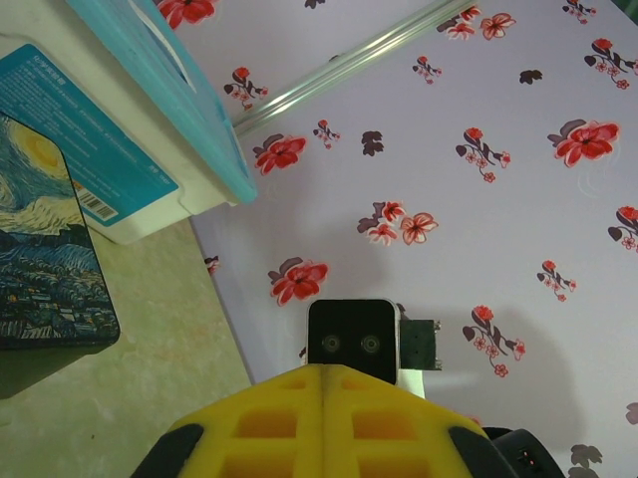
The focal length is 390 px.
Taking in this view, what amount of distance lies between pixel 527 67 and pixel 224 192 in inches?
26.49

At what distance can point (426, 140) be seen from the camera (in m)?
0.771

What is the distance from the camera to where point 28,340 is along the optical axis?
0.201m

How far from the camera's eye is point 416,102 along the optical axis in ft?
2.613

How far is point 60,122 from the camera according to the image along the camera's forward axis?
342 millimetres

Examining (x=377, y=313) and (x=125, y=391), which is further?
(x=125, y=391)

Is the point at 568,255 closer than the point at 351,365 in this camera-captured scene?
No

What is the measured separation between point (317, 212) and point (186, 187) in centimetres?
37.3

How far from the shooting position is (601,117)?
712mm

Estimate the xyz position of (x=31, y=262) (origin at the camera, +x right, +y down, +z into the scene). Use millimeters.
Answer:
(-169, 14, 228)

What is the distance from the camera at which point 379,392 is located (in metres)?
0.075

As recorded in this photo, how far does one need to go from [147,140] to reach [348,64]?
0.573 m

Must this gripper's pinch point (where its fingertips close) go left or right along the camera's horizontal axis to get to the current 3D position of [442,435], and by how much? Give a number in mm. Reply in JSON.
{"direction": "right", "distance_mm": 18}

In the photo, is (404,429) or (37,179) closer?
(404,429)

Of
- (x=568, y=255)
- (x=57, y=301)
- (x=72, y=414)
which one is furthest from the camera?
(x=568, y=255)

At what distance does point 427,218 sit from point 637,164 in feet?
1.215

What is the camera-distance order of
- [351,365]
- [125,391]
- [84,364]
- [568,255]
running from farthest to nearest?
[568,255] > [125,391] > [84,364] > [351,365]

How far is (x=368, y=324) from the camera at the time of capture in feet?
0.585

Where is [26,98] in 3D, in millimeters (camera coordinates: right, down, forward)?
(-240, -116, 318)

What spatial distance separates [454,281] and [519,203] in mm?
186

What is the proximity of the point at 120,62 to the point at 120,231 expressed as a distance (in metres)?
0.218

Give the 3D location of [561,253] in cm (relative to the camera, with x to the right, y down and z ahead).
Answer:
(41.5, 2.5, 66.5)

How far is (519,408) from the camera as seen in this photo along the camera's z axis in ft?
2.017

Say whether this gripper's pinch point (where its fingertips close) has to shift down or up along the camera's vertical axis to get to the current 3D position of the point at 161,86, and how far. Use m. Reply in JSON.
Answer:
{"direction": "up", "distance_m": 0.160}

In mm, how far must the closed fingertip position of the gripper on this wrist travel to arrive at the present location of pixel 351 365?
83

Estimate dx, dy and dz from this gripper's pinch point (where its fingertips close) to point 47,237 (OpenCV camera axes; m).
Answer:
(-0.176, -0.031, 0.155)

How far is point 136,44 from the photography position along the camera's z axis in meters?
0.308
